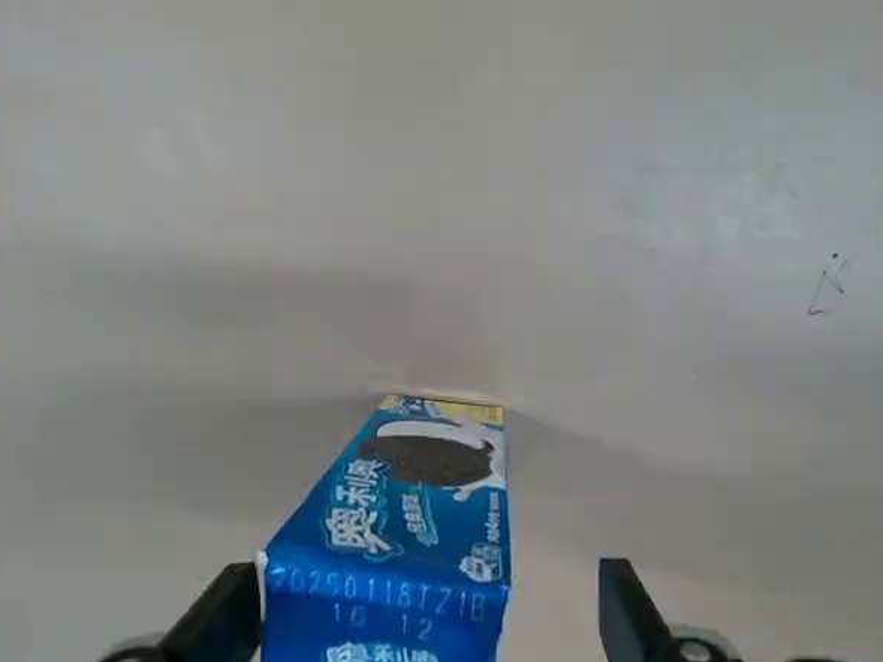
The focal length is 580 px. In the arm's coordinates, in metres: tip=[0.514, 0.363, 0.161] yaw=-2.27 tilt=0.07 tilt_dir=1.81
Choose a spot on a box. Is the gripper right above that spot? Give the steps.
Box: at (385, 572)
Going straight down, the gripper lands at: (434, 565)
Gap right in the picture ≈ -0.009 m
Gap up in the picture ≈ 0.006 m
Picture right, in the arm's axes = (cos(yaw), sin(yaw)) = (cos(-2.27), sin(-2.27)) = (-0.644, -0.765)
Picture up, in the arm's axes = (-sin(yaw), cos(yaw)) = (0.765, -0.644)
Move = gap right · picture right + gap up · picture up = -0.009 · (-0.644, -0.765) + 0.006 · (0.765, -0.644) = (0.010, 0.003) m
Goal = tip + move = (0.514, 0.363) + (0.010, 0.003) = (0.524, 0.366) m
Length of the move = √(0.010² + 0.003²) = 0.010 m
Lined up (within 0.02 m)? 0.010 < 0.02, so yes
